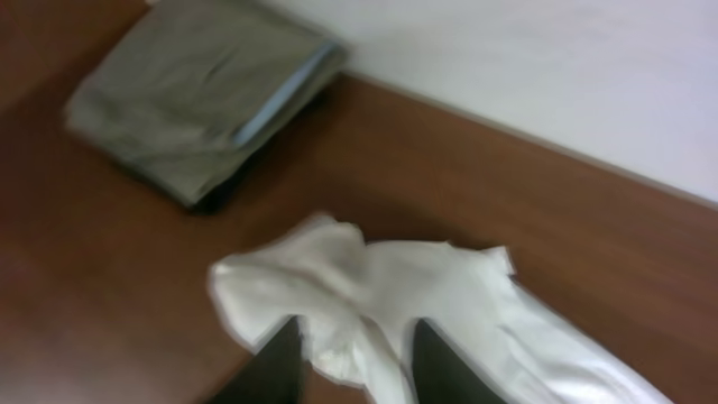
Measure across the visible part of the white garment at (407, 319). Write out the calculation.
Physical size ~ 37.1 cm
Endpoints: (210, 284), (614, 357)
Size in pixels = sqrt((614 - 210)**2 + (357 - 284)**2) = 411 px
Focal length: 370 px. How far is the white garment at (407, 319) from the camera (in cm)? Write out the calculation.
Distance from the camera = focal length * physical size / size in pixels = 370 * 37.1 / 411 = 33.4 cm
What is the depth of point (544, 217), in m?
0.37
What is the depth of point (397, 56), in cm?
44.1
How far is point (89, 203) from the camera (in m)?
0.45
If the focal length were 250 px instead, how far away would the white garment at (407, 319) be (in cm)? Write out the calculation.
Distance from the camera = focal length * physical size / size in pixels = 250 * 37.1 / 411 = 22.6 cm
